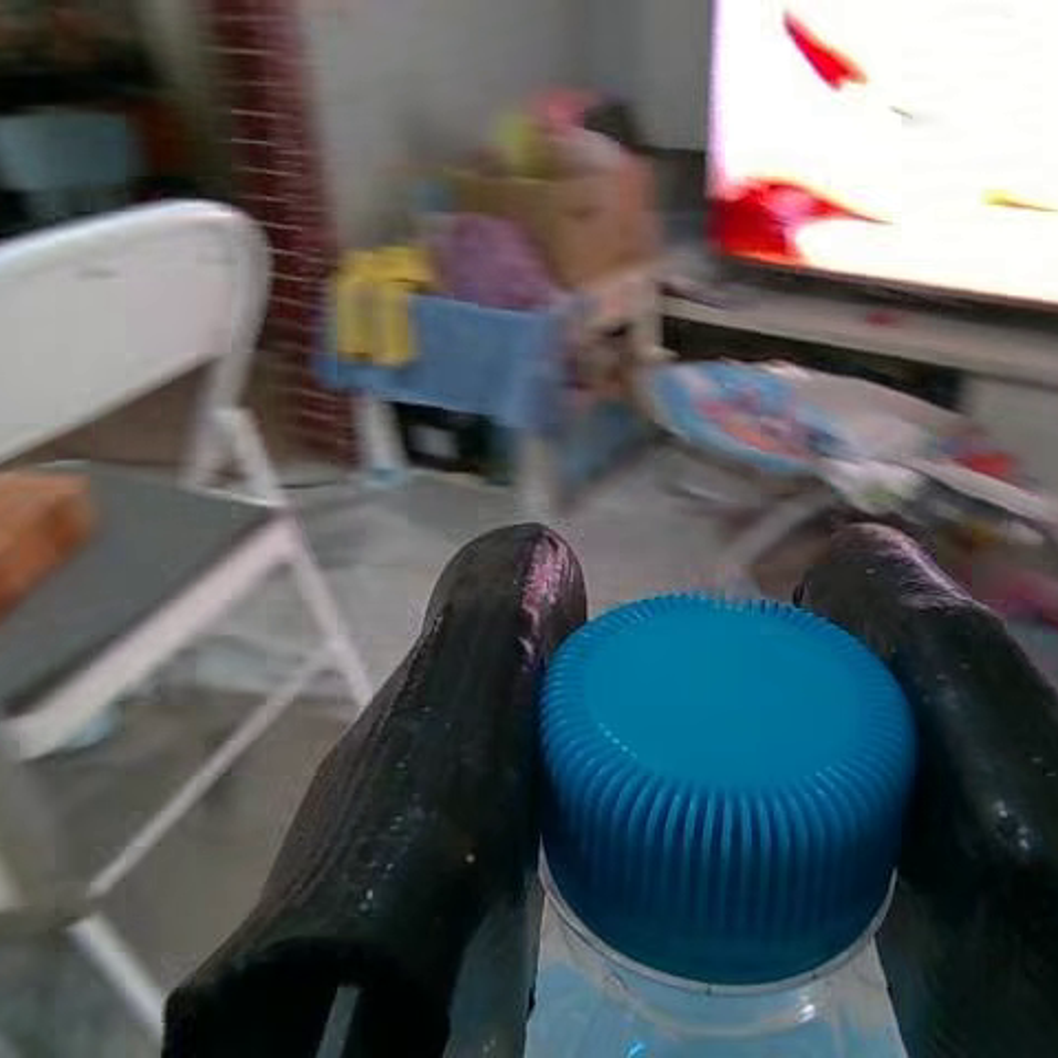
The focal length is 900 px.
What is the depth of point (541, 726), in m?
0.070
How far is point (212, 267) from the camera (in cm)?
81.2
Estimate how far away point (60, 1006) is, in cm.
89.3
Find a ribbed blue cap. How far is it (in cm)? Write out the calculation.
Location: (730, 739)
Opposite edges: (728, 600), (728, 984)
Size in the image = 984 − 600 = 384 px
Actual size ≈ 3.1 cm
Distance from the camera = focal length × actual size / size in the image = 900 × 3.1 / 384 = 7.3 cm
